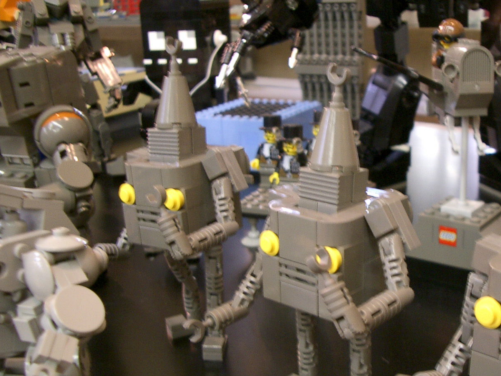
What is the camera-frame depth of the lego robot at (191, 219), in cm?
26.6
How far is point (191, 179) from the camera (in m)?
0.236
